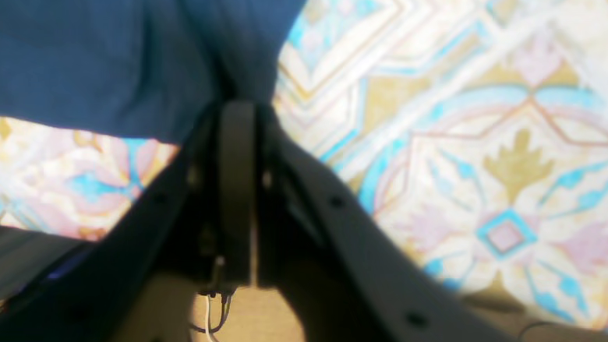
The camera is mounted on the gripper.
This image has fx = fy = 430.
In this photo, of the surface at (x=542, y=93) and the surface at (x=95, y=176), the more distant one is the surface at (x=95, y=176).
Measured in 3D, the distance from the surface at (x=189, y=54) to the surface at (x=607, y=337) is 15 centimetres.
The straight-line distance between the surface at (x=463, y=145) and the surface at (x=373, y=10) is 5 centimetres.
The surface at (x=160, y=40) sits 13 centimetres from the camera.
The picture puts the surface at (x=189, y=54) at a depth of 13 centimetres.
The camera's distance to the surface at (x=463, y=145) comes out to 13 centimetres.
